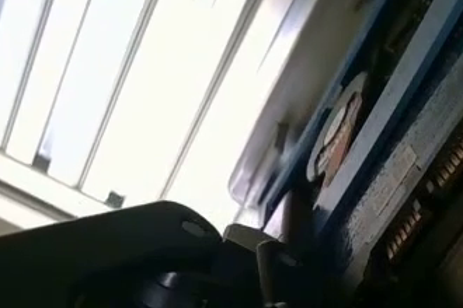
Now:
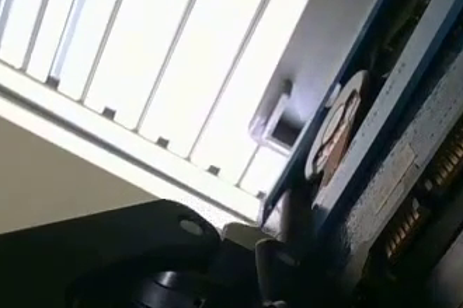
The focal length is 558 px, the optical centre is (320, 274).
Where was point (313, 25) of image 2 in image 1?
[315, 50]
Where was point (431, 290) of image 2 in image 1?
moved
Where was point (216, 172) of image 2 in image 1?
hidden
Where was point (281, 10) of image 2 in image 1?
[270, 28]
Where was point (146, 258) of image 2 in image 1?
on the gripper
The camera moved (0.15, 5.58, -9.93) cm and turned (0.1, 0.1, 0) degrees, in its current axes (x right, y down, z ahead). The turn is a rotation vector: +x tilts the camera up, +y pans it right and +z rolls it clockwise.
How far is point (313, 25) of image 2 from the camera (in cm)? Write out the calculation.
In image 1: (315, 50)
Lens distortion: small
With the camera's turn undone = (315, 50) rotated by (-0.1, -0.1, 0) degrees = (314, 51)
Disparity in y = 51 − 25 = 26 px
Pixels from centre = 51 − 274 = -223 px
Depth = (focal length × move down − pixels from centre × move ahead) ÷ disparity = (558 × 5.58 − (-223) × (-9.93)) ÷ 26 = (3113.64 − 2214.39) ÷ 26 = 899.25 ÷ 26 = 34.6 cm
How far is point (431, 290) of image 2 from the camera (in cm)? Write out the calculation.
In image 1: it moved, so can't triangulate
Estimated depth ≈ 11.1 cm
